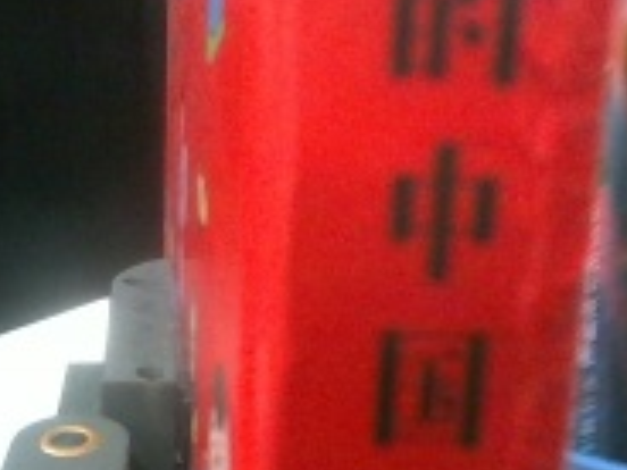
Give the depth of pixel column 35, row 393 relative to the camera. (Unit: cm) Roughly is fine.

50 cm

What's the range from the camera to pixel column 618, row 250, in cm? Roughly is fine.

33 cm

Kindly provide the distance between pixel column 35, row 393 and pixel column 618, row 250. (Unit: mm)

374 mm

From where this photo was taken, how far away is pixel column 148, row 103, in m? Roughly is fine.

1.67 m

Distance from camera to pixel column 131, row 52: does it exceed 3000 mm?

no

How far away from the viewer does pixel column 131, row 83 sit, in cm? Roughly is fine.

163 cm

